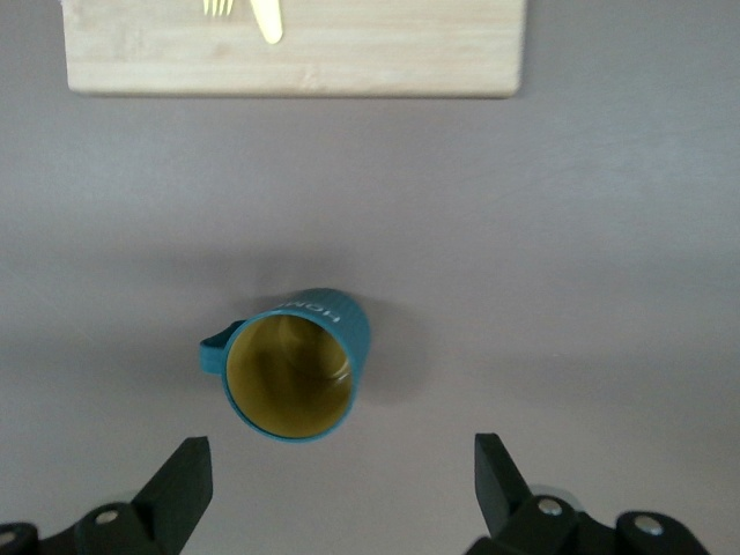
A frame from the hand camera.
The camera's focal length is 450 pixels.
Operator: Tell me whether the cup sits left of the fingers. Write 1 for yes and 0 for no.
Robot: 1
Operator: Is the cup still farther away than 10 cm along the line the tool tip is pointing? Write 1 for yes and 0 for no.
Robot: 1
